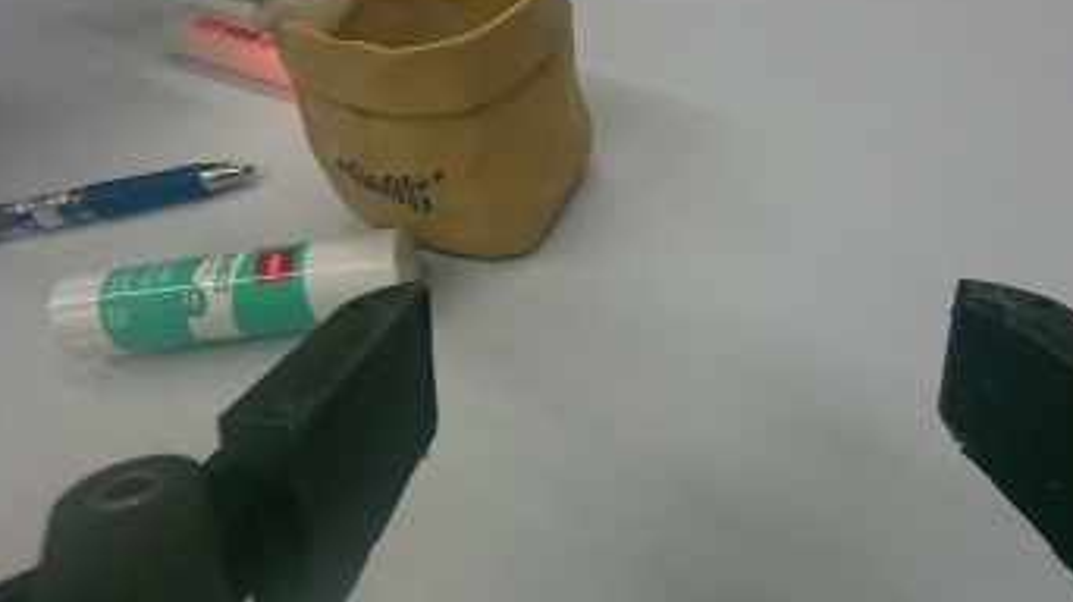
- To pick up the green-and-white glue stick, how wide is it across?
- 22 millimetres wide.
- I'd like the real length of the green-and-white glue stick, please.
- About 98 millimetres, I think.
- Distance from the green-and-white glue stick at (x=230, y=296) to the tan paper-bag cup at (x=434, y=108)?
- Best guess: 78 millimetres.
